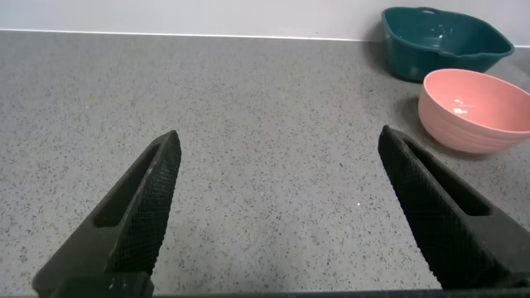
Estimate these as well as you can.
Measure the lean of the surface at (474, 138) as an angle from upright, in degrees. 17 deg
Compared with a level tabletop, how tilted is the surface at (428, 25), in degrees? 70 deg
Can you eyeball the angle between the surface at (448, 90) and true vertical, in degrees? 38 deg
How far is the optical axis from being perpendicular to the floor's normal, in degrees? 46 deg
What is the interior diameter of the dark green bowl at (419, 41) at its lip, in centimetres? 21.4 cm
